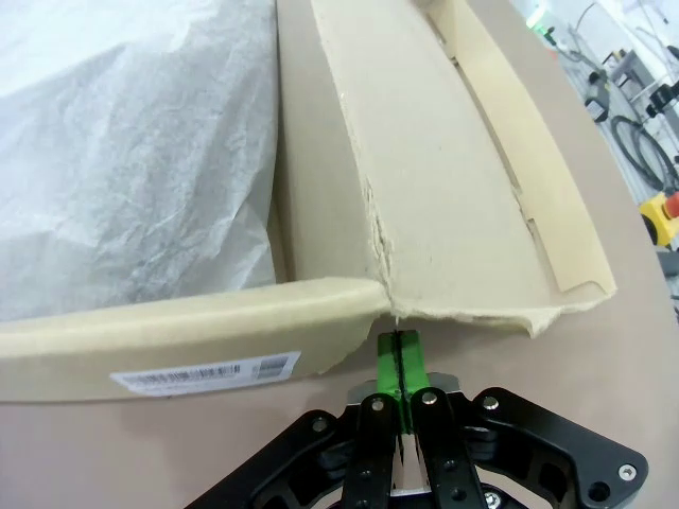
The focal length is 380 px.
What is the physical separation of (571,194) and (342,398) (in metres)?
0.21

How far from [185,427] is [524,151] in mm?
289

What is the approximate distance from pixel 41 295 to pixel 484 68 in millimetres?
344

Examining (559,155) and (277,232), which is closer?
(277,232)

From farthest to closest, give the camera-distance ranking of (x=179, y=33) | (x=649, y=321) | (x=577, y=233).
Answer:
(x=649, y=321)
(x=577, y=233)
(x=179, y=33)

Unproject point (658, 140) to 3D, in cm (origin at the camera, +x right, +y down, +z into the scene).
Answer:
(77.5, -29.4, 68.0)

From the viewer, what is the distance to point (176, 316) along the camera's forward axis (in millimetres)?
69

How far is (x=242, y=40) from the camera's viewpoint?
15.7 cm

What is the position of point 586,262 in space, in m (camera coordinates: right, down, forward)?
(0.167, 0.001, 0.228)

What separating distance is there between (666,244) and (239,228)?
0.66 m

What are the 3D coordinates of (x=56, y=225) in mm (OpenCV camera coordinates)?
(-94, -12, 102)

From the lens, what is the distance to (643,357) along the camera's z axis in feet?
0.82

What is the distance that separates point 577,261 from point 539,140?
0.315 ft

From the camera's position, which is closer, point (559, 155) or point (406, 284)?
point (406, 284)

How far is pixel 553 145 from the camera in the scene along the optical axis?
0.25 metres

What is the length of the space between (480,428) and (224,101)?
152 mm

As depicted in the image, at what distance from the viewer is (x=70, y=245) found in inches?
4.14

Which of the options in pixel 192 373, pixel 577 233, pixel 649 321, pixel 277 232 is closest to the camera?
pixel 192 373

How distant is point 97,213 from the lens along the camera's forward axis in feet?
0.36

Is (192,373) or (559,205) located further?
(559,205)

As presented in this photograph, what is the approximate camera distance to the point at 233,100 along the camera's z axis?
0.15 m

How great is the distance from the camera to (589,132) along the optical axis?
34.8 cm

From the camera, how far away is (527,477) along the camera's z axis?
0.09 metres
